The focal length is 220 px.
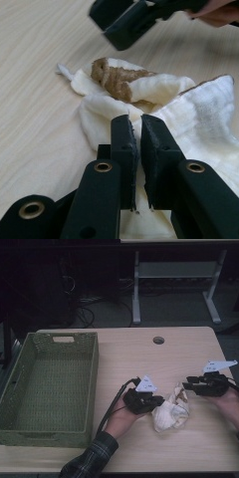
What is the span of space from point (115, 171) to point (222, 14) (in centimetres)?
20.4

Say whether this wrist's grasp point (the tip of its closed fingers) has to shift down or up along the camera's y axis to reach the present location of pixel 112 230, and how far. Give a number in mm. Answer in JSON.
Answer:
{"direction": "down", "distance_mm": 17}

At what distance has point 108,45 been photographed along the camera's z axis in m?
0.259

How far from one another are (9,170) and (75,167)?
0.048m

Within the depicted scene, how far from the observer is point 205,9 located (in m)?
0.185

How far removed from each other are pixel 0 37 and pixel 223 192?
0.925 ft

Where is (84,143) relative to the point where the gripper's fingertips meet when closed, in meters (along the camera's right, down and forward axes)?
(-0.037, 0.012, 0.063)

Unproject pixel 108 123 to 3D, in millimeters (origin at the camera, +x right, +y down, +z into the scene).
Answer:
(-9, 3, 165)

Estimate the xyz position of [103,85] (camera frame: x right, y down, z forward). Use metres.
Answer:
(-0.015, -0.031, 0.192)

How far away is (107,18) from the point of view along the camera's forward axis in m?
0.190

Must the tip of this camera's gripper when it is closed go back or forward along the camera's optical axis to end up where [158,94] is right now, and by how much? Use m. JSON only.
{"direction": "forward", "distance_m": 0.053}

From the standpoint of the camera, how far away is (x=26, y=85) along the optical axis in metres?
0.209

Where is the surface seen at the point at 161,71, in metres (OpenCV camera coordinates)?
(0.046, -0.053, 0.238)

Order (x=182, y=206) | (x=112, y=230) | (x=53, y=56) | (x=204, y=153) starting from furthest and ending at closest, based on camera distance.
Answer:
1. (x=53, y=56)
2. (x=204, y=153)
3. (x=182, y=206)
4. (x=112, y=230)

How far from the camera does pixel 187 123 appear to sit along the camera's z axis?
0.134m

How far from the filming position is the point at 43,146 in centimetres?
17.2

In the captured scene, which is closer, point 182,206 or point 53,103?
point 182,206

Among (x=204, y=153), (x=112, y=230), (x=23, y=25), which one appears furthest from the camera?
(x=23, y=25)

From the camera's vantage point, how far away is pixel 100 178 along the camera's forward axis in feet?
0.218

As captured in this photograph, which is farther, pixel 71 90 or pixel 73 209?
pixel 71 90

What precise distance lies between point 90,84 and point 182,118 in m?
0.107

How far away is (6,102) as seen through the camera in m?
0.196

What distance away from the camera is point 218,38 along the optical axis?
287 millimetres

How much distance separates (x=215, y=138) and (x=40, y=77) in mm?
171

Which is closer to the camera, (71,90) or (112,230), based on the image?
(112,230)

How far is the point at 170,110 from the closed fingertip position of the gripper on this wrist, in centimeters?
3.1

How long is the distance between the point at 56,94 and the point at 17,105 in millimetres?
36
